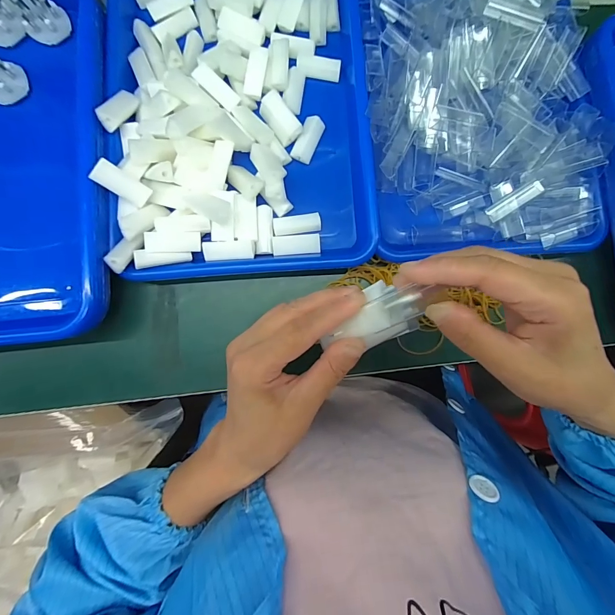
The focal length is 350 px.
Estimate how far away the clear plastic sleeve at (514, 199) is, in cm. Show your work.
Edge pixels: (488, 217), (541, 183)
True size ≈ 6.1 cm
Size in pixels = √((541 − 488)² + (217 − 183)²) = 63 px
Distance = focal length × true size / size in pixels = 350 × 6.1 / 63 = 33.9 cm
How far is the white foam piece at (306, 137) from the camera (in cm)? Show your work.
Edge pixels: (318, 116), (298, 161)
True size ≈ 5.0 cm
Size in pixels = √((318 − 298)² + (161 − 116)²) = 49 px
Distance = focal length × true size / size in pixels = 350 × 5.0 / 49 = 35.7 cm
